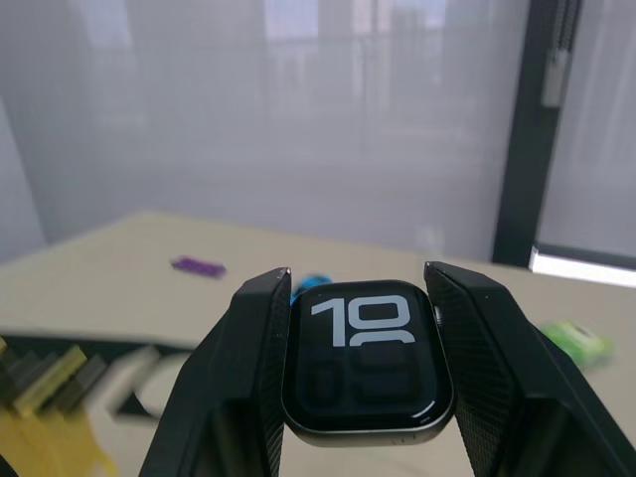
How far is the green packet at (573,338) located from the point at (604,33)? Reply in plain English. Straight-line distance, the green packet at (573,338) to the point at (604,33): 0.496 meters.
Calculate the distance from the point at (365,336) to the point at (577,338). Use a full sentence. The distance separating the point at (365,336) and the point at (577,338) is roughly 0.402 meters.
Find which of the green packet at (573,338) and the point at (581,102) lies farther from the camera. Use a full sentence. Between the green packet at (573,338) and the point at (581,102), the object deeper in the scene is the point at (581,102).
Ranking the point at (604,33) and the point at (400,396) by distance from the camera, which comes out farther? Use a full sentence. When the point at (604,33) and the point at (400,396) are compared by camera distance, the farther is the point at (604,33).
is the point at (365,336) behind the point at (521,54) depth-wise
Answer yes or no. no
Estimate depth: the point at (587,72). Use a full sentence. The camera is separated from the point at (587,72) by 0.620 meters.
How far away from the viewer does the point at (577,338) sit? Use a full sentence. The range from the camera to the point at (577,338) is 0.392 meters.
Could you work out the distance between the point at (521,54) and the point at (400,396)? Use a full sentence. A string stretched from the point at (521,54) to the point at (400,396) would measure 0.716 meters.
